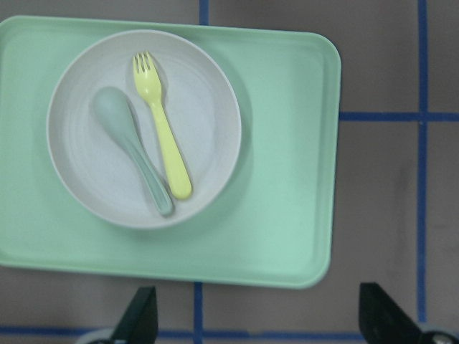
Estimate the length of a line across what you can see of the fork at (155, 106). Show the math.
Actual size ≈ 16.4 cm
Endpoints: (137, 53), (186, 198)
Apparent size = sqrt((186 - 137)^2 + (198 - 53)^2) = 153 px
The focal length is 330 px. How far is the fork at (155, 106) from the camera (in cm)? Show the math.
Depth = focal length * actual size / apparent size = 330 * 16.4 / 153 = 35.4 cm
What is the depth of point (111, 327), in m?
0.36
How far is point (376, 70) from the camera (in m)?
0.37
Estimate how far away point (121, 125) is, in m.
0.35
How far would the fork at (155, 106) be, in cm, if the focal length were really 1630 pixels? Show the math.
Depth = focal length * actual size / apparent size = 1630 * 16.4 / 153 = 174.7 cm
